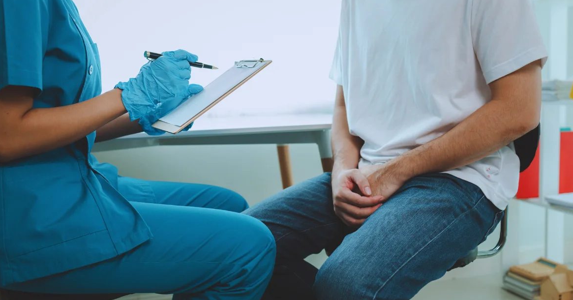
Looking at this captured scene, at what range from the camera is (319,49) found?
183 cm

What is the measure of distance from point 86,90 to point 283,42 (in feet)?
3.75

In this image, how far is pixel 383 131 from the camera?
38.9 inches

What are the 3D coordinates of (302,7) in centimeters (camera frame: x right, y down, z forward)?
(7, -60, 181)

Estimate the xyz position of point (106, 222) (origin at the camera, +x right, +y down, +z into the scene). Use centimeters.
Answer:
(-29, 12, 70)

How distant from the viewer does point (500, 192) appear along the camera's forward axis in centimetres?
85

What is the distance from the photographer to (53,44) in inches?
27.3

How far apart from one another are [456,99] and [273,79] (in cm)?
102

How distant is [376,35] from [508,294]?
1312 mm

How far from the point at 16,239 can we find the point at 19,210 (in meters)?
0.04

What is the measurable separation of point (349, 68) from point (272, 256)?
0.52 m

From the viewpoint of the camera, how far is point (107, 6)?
1648mm

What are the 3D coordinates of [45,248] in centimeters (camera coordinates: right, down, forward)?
(-37, 15, 67)

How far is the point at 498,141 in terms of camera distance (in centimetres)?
82

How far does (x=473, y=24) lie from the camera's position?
0.84 m

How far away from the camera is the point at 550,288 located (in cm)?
158

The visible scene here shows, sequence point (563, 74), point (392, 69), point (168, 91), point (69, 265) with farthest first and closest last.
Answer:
1. point (563, 74)
2. point (392, 69)
3. point (168, 91)
4. point (69, 265)

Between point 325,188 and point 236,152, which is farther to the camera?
point 236,152

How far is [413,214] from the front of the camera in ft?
2.53

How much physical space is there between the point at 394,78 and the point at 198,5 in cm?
105

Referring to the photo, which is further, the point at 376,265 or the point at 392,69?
the point at 392,69

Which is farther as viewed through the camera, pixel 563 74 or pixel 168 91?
pixel 563 74

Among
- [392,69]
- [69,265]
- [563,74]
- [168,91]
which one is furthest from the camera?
[563,74]
